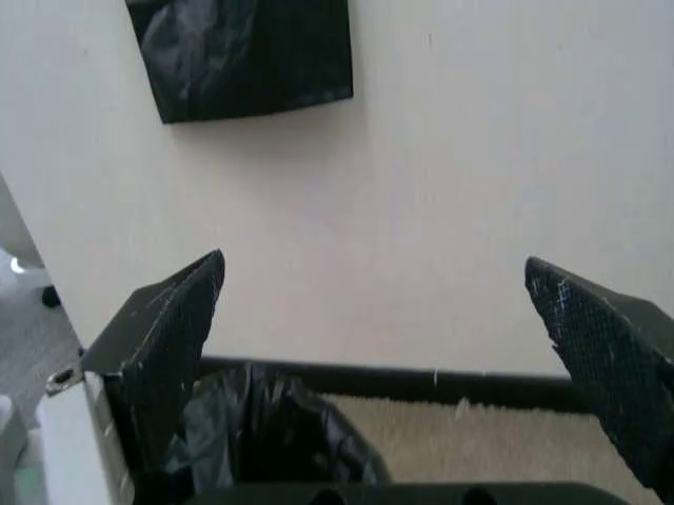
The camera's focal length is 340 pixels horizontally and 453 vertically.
<question>For this image, determine the depth of the surface at (166, 60). Give it in metres.</question>
<answer>0.46 m.</answer>
<question>How far does the camera sit from the surface at (453, 37)? Give it in metres.</question>
<answer>0.38 m.</answer>
<question>Which one is more in the foreground, the surface at (101, 365) or the surface at (146, 259)?</question>
<answer>The surface at (101, 365).</answer>
